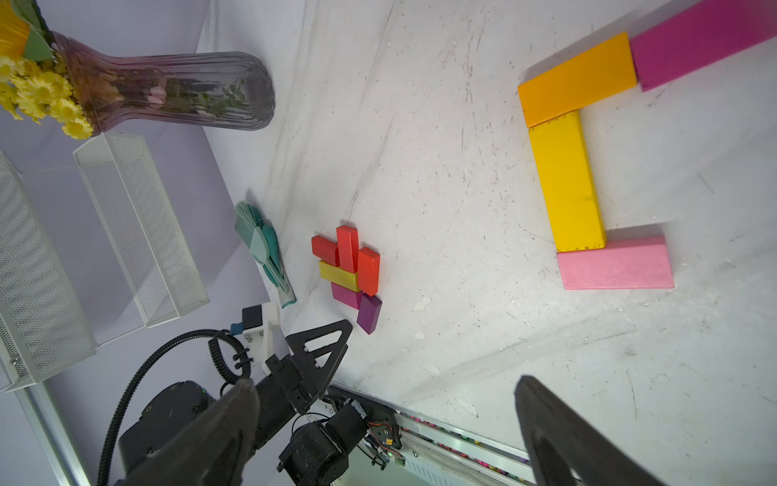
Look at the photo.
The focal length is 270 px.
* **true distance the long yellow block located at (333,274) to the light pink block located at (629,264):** 35.4 cm
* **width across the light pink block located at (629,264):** 3.1 cm
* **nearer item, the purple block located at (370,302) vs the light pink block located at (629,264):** The light pink block
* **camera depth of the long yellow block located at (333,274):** 43.4 cm
